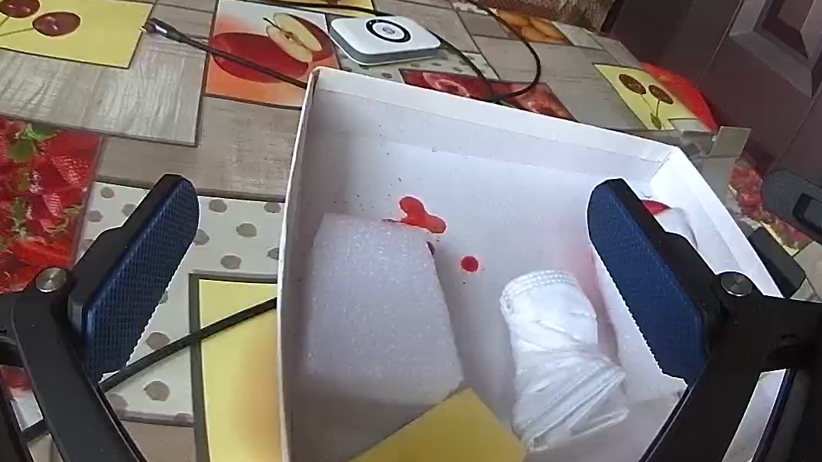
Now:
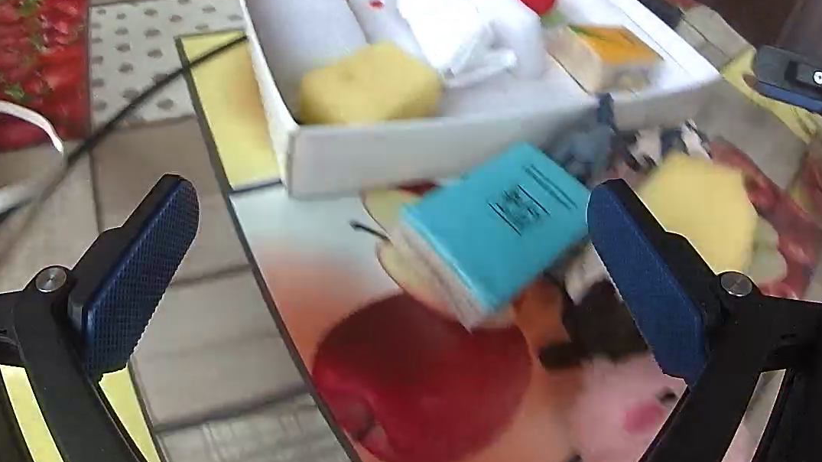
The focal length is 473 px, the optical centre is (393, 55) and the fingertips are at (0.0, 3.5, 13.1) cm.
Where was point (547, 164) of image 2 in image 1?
out of view
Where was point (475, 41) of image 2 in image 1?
[585, 399]
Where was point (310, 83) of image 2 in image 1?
out of view
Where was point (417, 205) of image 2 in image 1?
out of view
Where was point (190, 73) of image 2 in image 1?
[198, 346]
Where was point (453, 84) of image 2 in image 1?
[540, 450]
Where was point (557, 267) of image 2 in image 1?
out of view
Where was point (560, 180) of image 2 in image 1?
out of view
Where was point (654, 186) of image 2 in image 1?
out of view
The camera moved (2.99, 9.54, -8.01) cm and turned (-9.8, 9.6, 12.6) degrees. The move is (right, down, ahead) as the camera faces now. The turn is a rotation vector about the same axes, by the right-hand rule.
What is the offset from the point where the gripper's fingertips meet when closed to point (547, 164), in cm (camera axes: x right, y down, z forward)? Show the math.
Match in image 1: out of view, so can't triangulate
Estimated depth: about 18.6 cm
Right of the camera: about 6.5 cm
Down from the camera: about 4.6 cm
Offset = (right, down, depth) - fingertips = (6.5, 4.6, 18.6) - (0.0, 3.5, 13.1) = (6.5, 1.1, 5.5) cm
Would the fingertips close on that exact spot? no
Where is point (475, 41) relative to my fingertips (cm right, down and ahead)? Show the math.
Match in image 1: (585, 399)
Lens distortion: too large to triangulate
Estimated depth: about 23.8 cm
Right of the camera = (x - centre x) * depth / focal length = (475 - 393) * 23.8 / 473 = 4.1 cm
Down from the camera = (y - centre y) * depth / focal length = (41 - 55) * 23.8 / 473 = -0.7 cm
Offset = (right, down, depth) - fingertips = (4.1, -0.7, 23.8) - (0.0, 3.5, 13.1) = (4.1, -4.2, 10.7) cm
Would the fingertips close on that exact spot? no
